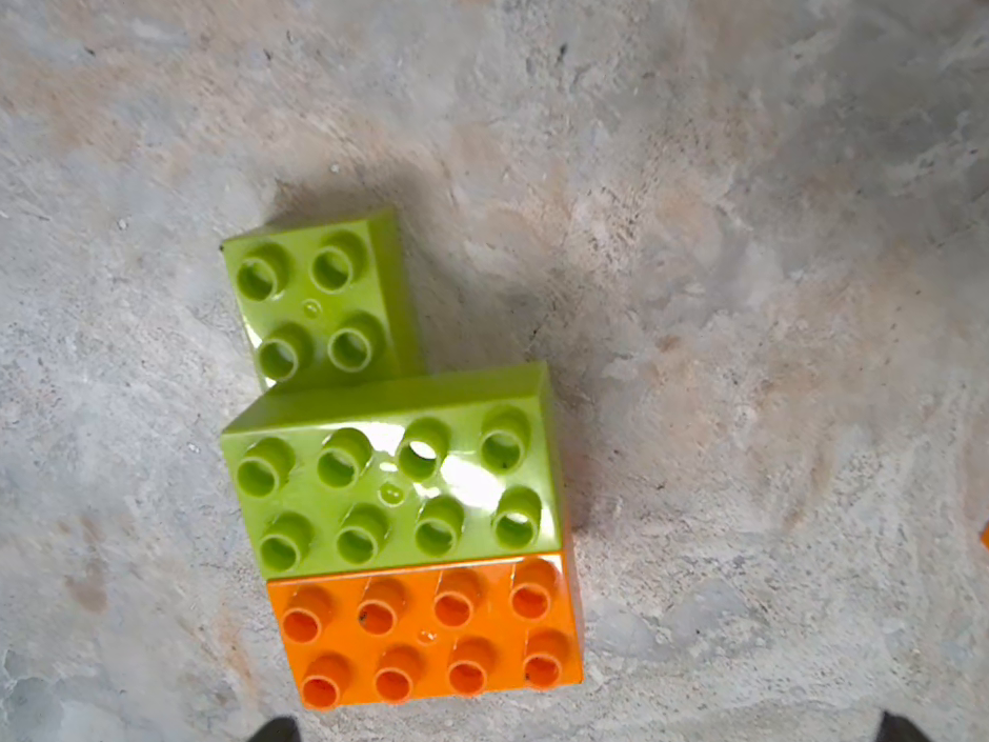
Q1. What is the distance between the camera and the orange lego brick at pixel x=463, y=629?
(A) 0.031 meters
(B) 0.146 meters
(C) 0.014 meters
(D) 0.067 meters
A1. (B)

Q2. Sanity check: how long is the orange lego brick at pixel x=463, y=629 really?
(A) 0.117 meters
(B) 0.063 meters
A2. (B)

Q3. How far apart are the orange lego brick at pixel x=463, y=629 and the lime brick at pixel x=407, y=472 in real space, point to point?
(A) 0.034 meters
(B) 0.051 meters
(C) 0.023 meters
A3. (A)

